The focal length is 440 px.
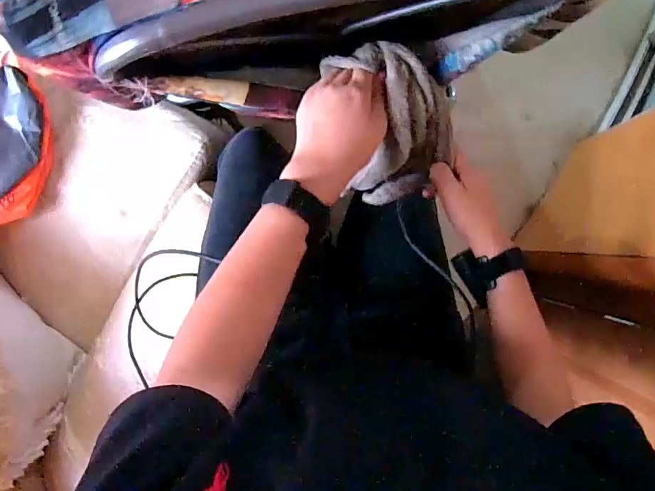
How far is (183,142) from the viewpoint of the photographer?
74.4 centimetres

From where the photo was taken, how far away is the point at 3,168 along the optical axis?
27.18 inches

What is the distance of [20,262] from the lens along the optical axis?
82.4 centimetres

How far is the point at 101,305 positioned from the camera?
800mm

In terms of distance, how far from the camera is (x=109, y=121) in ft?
2.491

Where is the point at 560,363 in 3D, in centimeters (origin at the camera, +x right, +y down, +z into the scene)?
(23.6, 11.8, 38.9)

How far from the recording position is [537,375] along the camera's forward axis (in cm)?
38.4

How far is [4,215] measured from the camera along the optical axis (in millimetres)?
717

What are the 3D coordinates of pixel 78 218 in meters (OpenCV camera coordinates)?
(-0.511, -0.056, 0.805)

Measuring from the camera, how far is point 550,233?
835 millimetres

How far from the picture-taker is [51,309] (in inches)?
31.87
